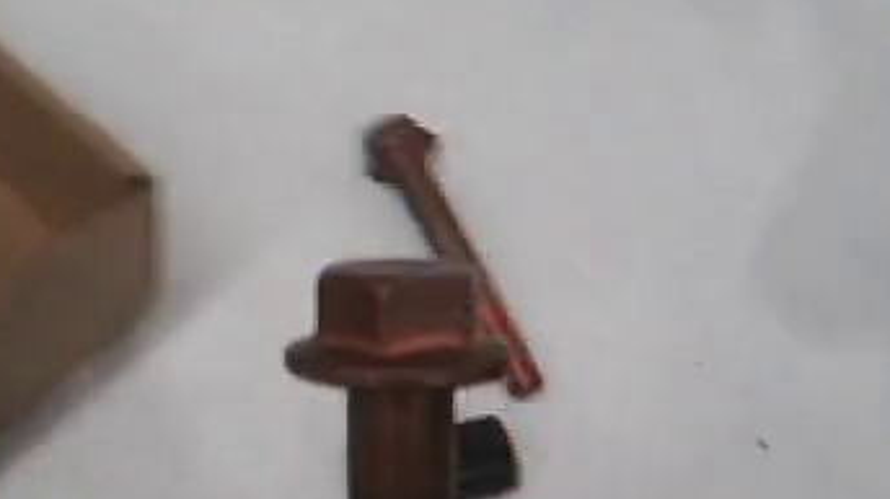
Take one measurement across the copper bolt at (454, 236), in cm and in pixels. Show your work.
Actual size ≈ 7.7 cm
Edge pixels: (381, 123), (539, 369)
Size in pixels = √((539 - 381)² + (369 - 123)²) = 292 px
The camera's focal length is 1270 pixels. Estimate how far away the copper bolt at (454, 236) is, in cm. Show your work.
Distance = focal length · actual size / size in pixels = 1270 · 7.7 / 292 = 33.5 cm
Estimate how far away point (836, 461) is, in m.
0.323
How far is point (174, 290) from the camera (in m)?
0.310
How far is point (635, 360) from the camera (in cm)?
32.6
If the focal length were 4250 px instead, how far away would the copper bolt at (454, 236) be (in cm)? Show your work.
Distance = focal length · actual size / size in pixels = 4250 · 7.7 / 292 = 112.1 cm
